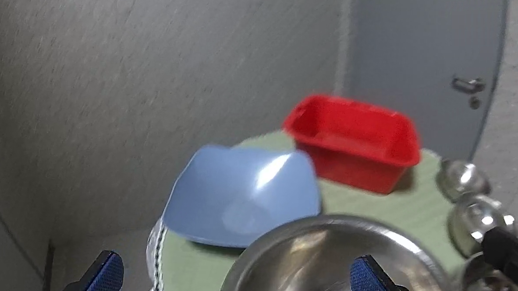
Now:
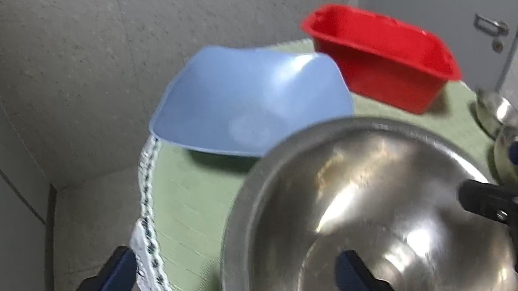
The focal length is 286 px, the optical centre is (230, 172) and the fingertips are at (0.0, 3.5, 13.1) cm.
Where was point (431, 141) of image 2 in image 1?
[381, 230]
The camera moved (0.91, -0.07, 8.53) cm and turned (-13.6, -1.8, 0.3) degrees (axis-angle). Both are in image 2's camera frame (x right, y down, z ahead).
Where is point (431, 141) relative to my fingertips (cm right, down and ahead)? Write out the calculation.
In image 1: (381, 230)
Lens distortion: too large to triangulate
Estimated depth ≈ 21.0 cm
Right of the camera ≈ 18.3 cm
Down from the camera ≈ -2.8 cm
Offset = (right, down, depth) - fingertips = (18.3, -2.8, 21.0) - (0.0, 3.5, 13.1) = (18.3, -6.3, 7.9) cm
Between the fingers? no
